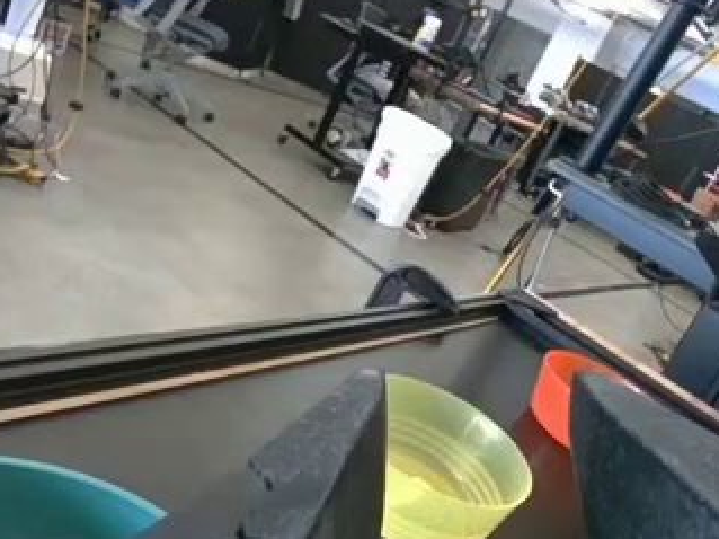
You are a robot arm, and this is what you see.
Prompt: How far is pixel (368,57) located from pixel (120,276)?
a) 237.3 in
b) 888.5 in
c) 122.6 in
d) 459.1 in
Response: c

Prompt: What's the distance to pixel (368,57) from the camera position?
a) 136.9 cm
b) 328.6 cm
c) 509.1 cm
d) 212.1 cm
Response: c

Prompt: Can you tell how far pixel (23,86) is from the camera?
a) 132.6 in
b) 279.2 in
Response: a

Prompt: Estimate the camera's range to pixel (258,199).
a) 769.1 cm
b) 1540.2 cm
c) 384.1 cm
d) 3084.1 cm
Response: c

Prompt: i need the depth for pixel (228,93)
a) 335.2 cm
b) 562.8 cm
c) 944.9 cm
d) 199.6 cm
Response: b

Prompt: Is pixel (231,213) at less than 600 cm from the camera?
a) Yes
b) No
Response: a

